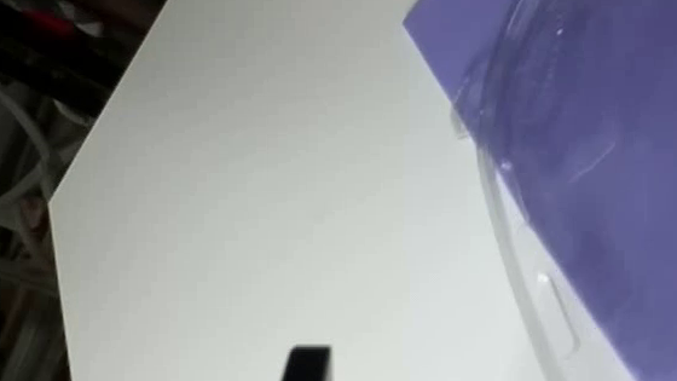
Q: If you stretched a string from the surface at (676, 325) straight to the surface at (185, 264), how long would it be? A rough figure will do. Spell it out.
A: Thirty-one centimetres
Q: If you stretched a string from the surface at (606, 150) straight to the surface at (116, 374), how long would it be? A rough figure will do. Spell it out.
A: Thirty-three centimetres
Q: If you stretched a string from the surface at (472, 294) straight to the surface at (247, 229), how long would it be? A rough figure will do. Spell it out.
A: Seventeen centimetres
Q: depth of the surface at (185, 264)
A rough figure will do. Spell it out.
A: Forty-seven centimetres
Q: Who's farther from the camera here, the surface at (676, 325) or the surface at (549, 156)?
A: The surface at (549, 156)
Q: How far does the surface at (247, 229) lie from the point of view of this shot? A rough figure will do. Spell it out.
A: Forty-three centimetres
